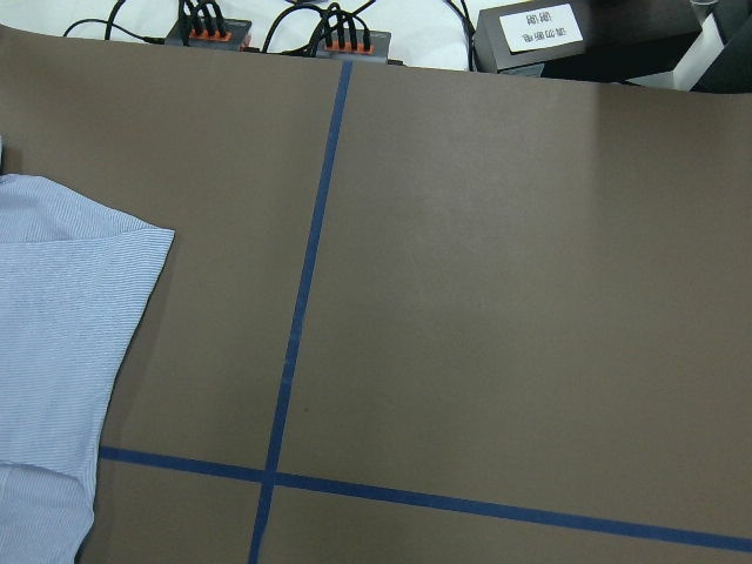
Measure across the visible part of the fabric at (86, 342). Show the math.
Physical size ≈ 29.5 cm
Edge pixels: (86, 199), (86, 534)
Size in pixels = 534 − 199 = 335 px
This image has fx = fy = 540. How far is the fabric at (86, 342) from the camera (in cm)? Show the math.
Distance from the camera = focal length × physical size / size in pixels = 540 × 29.5 / 335 = 47.6 cm
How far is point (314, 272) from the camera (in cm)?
48.8
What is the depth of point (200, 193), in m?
0.514
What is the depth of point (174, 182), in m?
0.519
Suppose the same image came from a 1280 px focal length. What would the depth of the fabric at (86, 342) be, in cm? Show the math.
Distance from the camera = focal length × physical size / size in pixels = 1280 × 29.5 / 335 = 112.7 cm
